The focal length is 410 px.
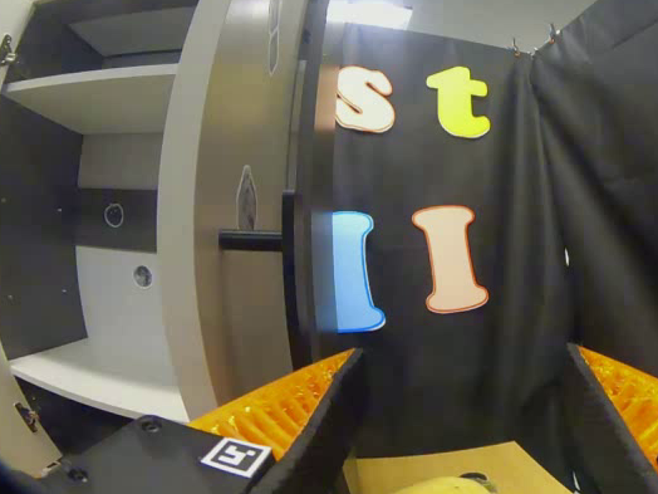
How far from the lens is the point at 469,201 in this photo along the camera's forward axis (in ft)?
3.243

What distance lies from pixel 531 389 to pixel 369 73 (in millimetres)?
1081

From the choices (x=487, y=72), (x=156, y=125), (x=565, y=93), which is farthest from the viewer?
(x=487, y=72)

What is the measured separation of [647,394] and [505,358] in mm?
981

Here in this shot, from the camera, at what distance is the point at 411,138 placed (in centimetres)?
99.5

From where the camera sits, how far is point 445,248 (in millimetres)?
967

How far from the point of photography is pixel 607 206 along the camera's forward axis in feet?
2.606

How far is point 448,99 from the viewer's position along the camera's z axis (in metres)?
1.029

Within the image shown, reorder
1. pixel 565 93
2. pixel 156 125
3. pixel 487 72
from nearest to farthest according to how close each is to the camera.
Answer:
1. pixel 156 125
2. pixel 565 93
3. pixel 487 72

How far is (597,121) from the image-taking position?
778mm

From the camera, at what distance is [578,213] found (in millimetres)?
875

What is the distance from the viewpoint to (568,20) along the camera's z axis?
97.7cm

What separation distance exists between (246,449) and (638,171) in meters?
0.922

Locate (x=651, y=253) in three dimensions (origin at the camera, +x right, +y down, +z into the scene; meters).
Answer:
(0.671, 0.044, 0.655)

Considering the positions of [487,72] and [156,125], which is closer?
[156,125]

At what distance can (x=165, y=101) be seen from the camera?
552 mm

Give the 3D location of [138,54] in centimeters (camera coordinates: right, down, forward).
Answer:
(-44.1, -40.8, 69.0)

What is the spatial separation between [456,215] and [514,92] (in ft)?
1.685

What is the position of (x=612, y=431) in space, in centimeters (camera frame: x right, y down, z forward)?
(7.0, 6.4, 8.1)

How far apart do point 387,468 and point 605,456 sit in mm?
1000

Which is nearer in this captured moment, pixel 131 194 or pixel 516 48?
pixel 131 194

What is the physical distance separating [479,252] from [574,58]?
2.245 ft

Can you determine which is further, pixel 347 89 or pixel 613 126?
pixel 347 89
